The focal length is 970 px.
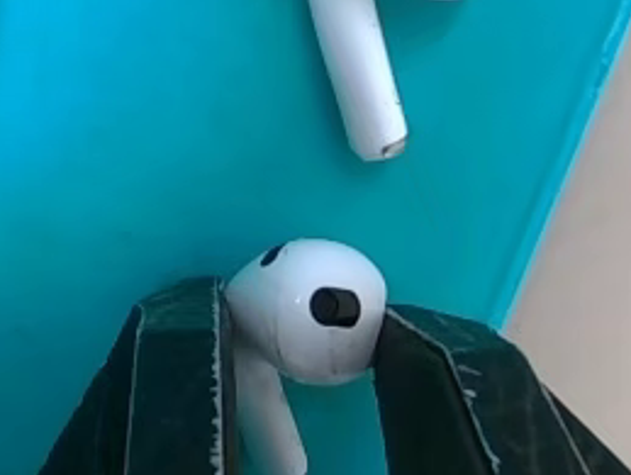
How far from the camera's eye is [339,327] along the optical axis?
95mm

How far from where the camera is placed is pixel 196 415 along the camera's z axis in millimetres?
71

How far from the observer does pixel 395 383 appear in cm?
9.3

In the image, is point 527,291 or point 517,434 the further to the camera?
point 527,291

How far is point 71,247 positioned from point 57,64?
1.8cm

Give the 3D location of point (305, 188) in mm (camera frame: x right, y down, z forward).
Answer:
(-1, -5, 97)

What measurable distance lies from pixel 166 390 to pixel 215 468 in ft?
0.038

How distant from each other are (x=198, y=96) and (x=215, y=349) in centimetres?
2.5

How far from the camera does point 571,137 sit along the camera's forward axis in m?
0.101

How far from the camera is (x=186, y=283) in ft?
0.315

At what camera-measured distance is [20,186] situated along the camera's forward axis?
0.300 ft

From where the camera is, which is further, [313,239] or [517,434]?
[313,239]

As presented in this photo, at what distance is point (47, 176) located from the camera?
0.300 feet

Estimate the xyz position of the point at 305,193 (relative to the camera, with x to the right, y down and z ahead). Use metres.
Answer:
(-0.001, -0.004, 0.097)

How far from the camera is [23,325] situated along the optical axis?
9.6 centimetres

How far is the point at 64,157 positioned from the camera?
0.300 feet

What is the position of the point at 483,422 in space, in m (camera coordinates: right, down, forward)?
(0.013, 0.014, 0.074)

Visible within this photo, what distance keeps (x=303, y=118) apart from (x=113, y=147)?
19mm
